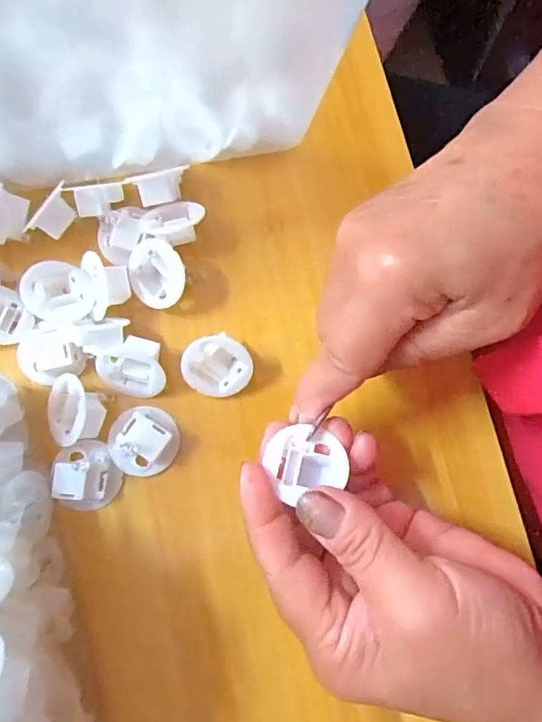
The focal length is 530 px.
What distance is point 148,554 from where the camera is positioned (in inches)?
9.96

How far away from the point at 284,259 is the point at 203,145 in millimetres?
72

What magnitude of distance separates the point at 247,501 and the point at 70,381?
0.11 m

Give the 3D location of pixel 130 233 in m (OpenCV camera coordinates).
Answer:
(-0.069, -0.063, 0.262)

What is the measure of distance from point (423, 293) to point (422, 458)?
0.12 metres

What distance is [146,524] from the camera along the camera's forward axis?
10.03 inches

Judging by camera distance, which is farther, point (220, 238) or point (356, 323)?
point (220, 238)

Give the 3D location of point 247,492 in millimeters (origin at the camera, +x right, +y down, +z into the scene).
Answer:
(-9, 48, 195)

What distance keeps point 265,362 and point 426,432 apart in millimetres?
87

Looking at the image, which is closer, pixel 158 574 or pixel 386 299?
pixel 386 299

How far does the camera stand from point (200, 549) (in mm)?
255

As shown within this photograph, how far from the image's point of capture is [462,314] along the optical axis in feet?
0.59

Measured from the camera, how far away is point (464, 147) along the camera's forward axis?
0.18 meters

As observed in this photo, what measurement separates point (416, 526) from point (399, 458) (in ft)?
0.16

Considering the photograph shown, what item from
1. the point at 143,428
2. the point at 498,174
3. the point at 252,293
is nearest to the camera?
the point at 498,174

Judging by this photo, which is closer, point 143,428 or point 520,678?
point 520,678

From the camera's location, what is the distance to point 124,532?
0.832 ft

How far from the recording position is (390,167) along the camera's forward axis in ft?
0.97

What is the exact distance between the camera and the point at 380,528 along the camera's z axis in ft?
0.61

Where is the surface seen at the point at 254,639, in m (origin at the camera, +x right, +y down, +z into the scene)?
(-0.008, 0.131, 0.250)

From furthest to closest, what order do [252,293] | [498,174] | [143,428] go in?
[252,293] > [143,428] > [498,174]

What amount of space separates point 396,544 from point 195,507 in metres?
0.11

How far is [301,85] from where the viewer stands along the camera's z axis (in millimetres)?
290
